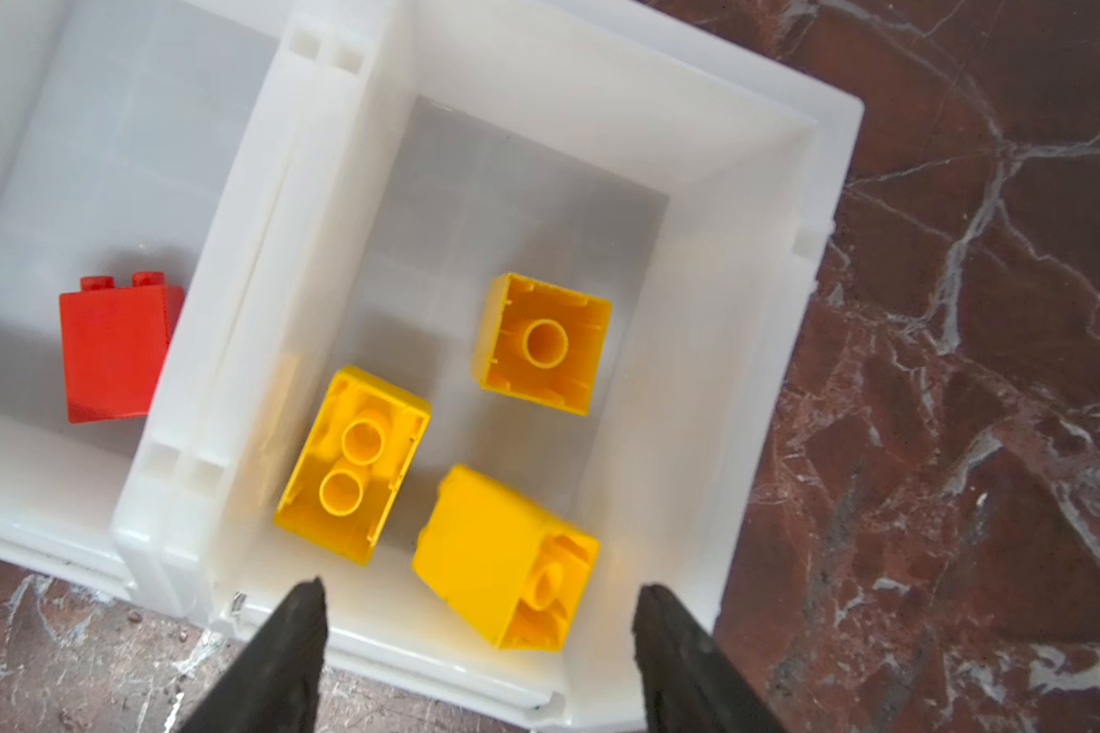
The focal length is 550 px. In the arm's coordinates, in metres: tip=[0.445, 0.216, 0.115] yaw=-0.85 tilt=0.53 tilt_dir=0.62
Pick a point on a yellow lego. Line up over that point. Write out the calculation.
Yellow lego: pixel (501, 558)
Where the gripper would land: (454, 488)
Gap right in the image: about 0.014 m
Gap up in the image: about -0.018 m
Image right, in the arm's axes = (cos(yaw), sin(yaw)) = (cos(-0.85), sin(-0.85)) = (0.660, -0.751)
Image up, in the arm's axes = (-sin(yaw), cos(yaw)) = (0.751, 0.660)
Move = gap right * image right + gap up * image up = 0.014 * (0.660, -0.751) + (-0.018) * (0.751, 0.660) = (-0.004, -0.022) m
Target = tip + move = (0.445, 0.216) + (-0.004, -0.022) = (0.441, 0.194) m
Length of the move = sqrt((-0.004)^2 + (-0.022)^2) = 0.022 m
Already lined up (within 0.02 m)? 0.022 >= 0.02, so no
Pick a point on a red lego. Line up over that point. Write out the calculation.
Red lego: pixel (120, 323)
Where the gripper would land: (454, 488)
Gap right in the image: about -0.104 m
Gap up in the image: about 0.048 m
Image right, in the arm's axes = (cos(yaw), sin(yaw)) = (cos(-0.85), sin(-0.85)) = (0.660, -0.751)
Image up, in the arm's axes = (-sin(yaw), cos(yaw)) = (0.751, 0.660)
Move = gap right * image right + gap up * image up = -0.104 * (0.660, -0.751) + 0.048 * (0.751, 0.660) = (-0.033, 0.110) m
Target = tip + move = (0.445, 0.216) + (-0.033, 0.110) = (0.412, 0.326) m
Length of the move = sqrt((-0.033)^2 + 0.110^2) = 0.115 m
Already lined up (within 0.02 m)? 0.115 >= 0.02, so no
